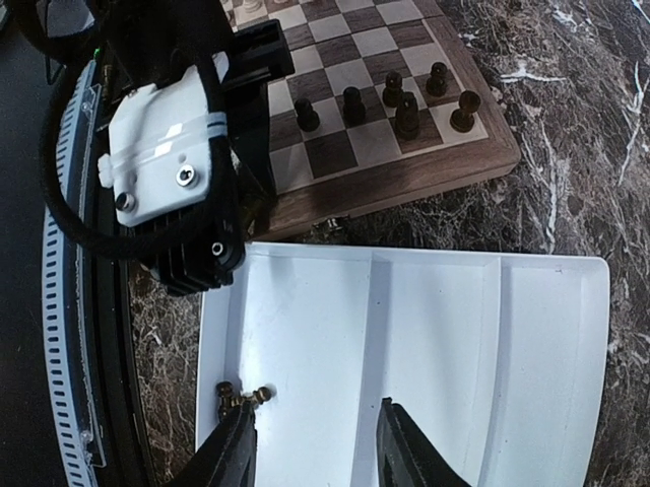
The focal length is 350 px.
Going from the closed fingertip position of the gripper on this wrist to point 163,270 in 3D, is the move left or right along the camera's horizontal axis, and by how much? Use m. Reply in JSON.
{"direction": "left", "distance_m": 0.049}

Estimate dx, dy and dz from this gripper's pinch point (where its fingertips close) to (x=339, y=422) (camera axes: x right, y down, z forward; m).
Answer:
(0.016, 0.069, 0.122)

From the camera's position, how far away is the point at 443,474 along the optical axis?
0.06 metres

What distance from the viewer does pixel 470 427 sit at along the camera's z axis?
19.9 centimetres

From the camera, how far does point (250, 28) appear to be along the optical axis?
153 mm

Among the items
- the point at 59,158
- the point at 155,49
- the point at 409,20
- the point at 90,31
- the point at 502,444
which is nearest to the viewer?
the point at 90,31

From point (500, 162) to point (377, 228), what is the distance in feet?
0.32

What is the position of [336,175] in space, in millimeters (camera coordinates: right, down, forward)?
(14, -46, 226)

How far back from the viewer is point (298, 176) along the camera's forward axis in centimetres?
23.1

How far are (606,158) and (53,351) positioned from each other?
0.54 metres

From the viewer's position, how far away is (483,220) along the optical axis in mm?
227

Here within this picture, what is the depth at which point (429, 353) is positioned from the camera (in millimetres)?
214

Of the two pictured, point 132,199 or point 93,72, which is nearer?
point 132,199

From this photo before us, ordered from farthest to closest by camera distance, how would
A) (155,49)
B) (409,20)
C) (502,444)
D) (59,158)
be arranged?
(59,158), (409,20), (502,444), (155,49)

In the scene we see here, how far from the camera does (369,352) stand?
0.22m

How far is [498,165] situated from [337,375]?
0.586ft

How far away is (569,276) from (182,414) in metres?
0.31

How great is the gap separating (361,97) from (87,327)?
29.6 centimetres

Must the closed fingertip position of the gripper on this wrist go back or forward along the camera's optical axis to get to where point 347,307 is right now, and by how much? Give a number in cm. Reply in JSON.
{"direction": "forward", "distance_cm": 13.7}

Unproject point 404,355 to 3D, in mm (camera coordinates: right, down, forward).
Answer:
(59, 73, 217)

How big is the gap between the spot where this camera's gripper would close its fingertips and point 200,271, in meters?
0.06

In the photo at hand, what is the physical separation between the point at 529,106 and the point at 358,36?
154 mm

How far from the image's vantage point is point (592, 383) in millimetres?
166

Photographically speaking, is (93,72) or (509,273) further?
(93,72)

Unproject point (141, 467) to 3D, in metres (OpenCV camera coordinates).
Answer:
(-0.150, 0.192, 0.232)

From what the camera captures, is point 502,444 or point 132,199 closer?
point 132,199

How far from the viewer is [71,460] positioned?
9.47 inches
